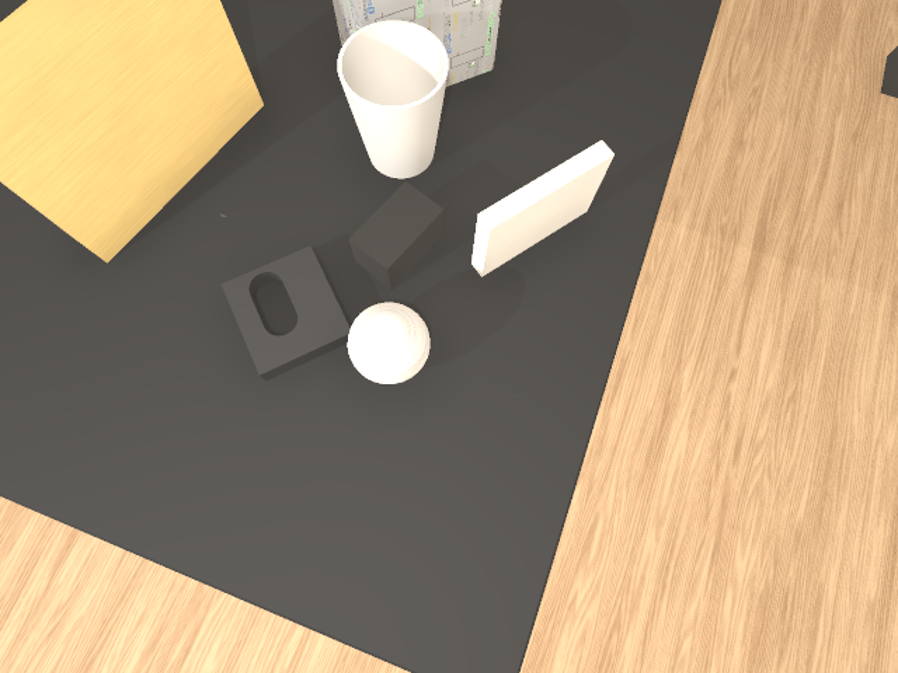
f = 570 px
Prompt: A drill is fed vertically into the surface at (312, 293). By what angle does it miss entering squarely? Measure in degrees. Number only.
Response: 0

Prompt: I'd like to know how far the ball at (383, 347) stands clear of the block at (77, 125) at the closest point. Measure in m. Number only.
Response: 0.195

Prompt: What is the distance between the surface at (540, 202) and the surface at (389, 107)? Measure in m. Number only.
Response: 0.118

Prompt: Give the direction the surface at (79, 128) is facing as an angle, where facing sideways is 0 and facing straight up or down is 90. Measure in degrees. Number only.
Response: 0

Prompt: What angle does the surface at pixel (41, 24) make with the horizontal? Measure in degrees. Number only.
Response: 0

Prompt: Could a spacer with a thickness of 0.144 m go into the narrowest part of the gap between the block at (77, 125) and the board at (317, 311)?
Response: no

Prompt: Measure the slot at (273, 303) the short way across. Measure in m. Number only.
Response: 0.025

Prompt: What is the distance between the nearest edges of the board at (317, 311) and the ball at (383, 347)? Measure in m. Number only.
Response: 0.004

